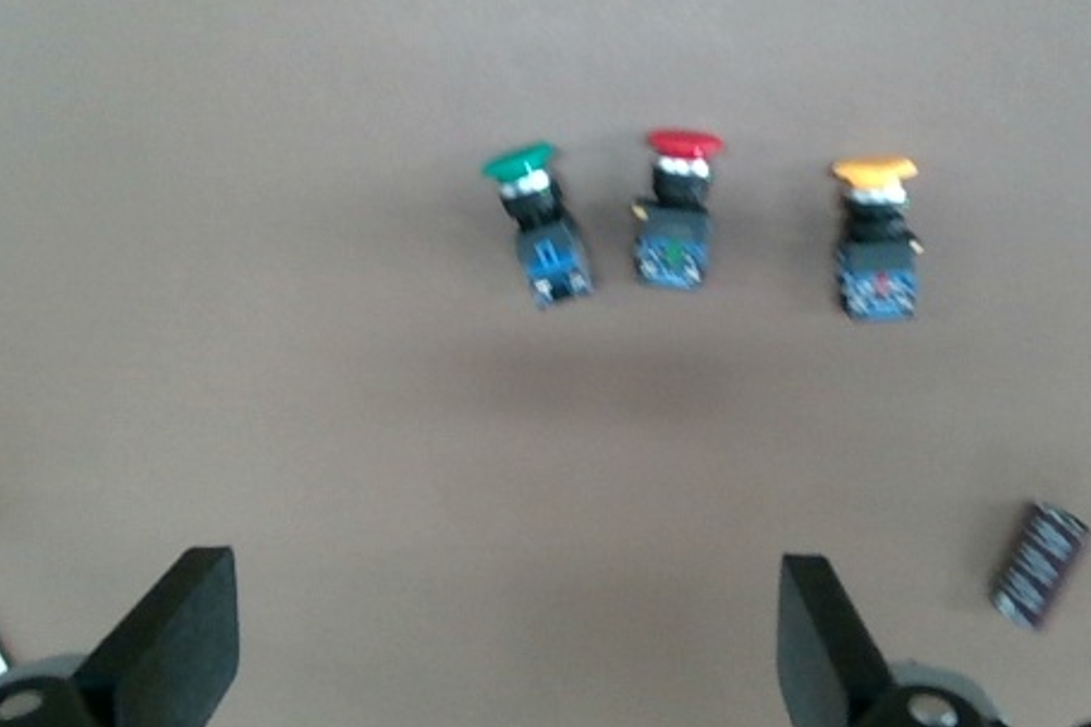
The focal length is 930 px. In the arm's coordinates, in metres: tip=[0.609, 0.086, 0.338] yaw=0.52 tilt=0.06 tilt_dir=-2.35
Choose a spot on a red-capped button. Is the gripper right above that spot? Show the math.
Red-capped button: pixel (675, 142)
Going straight down, the gripper lands at: (588, 275)
Offset right in the image ~ 0.045 m
Offset up in the image ~ 0.068 m
Image right, in the arm's axes = (cos(yaw), sin(yaw)) = (cos(0.52), sin(0.52)) = (0.868, 0.497)
Image up, in the arm's axes = (-sin(yaw), cos(yaw)) = (-0.497, 0.868)
Move = offset right * image right + offset up * image up = 0.045 * (0.868, 0.497) + 0.068 * (-0.497, 0.868) = (0.005, 0.081) m
New position = tip + move = (0.609, 0.086) + (0.005, 0.081) = (0.614, 0.167) m
Length of the move = sqrt(0.005**2 + 0.081**2) = 0.081 m
Lined up (within 0.02 m)? 0.081 >= 0.02, so no
